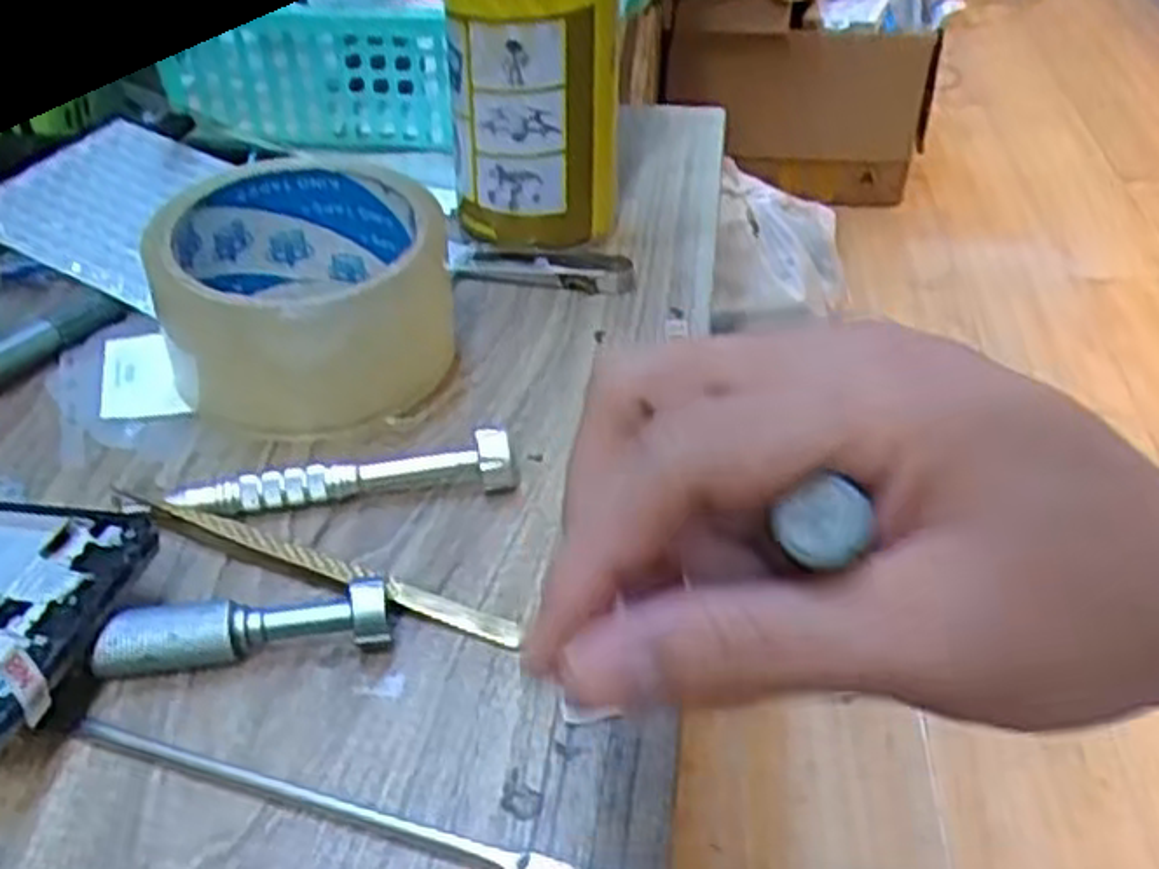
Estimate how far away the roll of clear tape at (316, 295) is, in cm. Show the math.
Edges: (146, 283), (453, 285)
True size parallel to the image plane ≈ 10.4 cm
Size in the image = sqrt((453 - 146)^2 + (285 - 283)^2) = 307 px
Focal length ≈ 1200 px
Distance from the camera = focal length * true size / size in the image = 1200 * 10.4 / 307 = 40.7 cm
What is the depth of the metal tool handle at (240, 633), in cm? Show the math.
Edges: (90, 652), (390, 614)
True size parallel to the image plane ≈ 7.6 cm
Size in the image = sqrt((390 - 90)^2 + (652 - 614)^2) = 302 px
Distance from the camera = focal length * true size / size in the image = 1200 * 7.6 / 302 = 30.2 cm
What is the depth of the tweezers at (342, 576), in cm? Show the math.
Edges: (114, 491), (522, 639)
True size parallel to the image plane ≈ 11.9 cm
Size in the image = sqrt((522 - 114)^2 + (639 - 491)^2) = 434 px
Distance from the camera = focal length * true size / size in the image = 1200 * 11.9 / 434 = 32.9 cm
